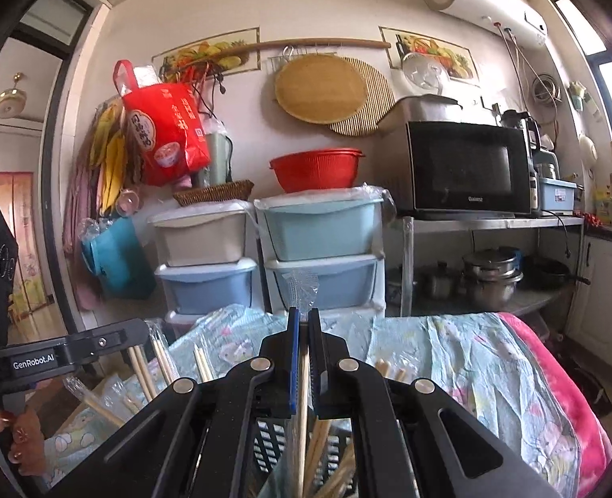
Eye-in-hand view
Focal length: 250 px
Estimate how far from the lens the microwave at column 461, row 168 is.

54.9 cm

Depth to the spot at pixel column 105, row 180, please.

78.4 cm

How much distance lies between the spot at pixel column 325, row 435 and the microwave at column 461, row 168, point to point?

68.1 cm

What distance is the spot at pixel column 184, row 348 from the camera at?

45.1 cm

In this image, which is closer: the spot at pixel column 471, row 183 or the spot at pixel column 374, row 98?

the spot at pixel column 471, row 183

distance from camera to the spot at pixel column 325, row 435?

13.3 cm

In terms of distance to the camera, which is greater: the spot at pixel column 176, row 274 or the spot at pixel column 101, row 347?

the spot at pixel column 176, row 274

